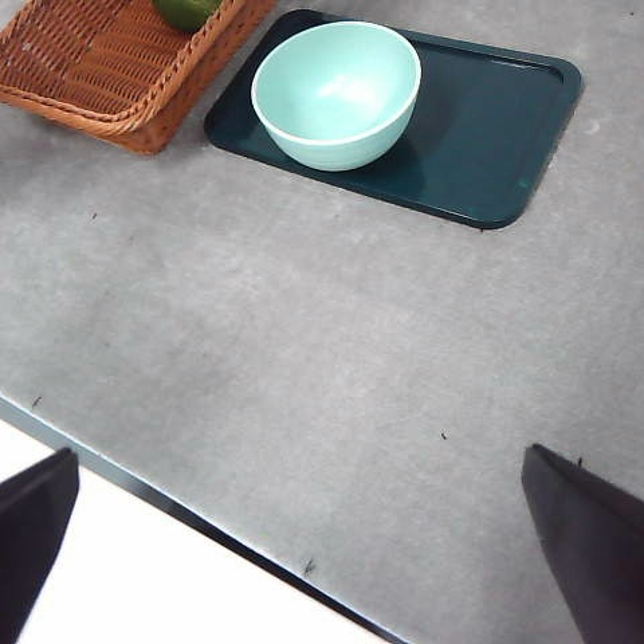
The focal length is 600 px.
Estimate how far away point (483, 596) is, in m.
0.316
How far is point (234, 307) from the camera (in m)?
0.423
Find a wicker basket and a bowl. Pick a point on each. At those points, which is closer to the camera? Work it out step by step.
Wicker basket: pixel (99, 67), depth ~ 55.6 cm
Bowl: pixel (336, 87), depth ~ 47.3 cm
Depths: 47.3 < 55.6
Closer: bowl
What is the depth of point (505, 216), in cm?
41.2
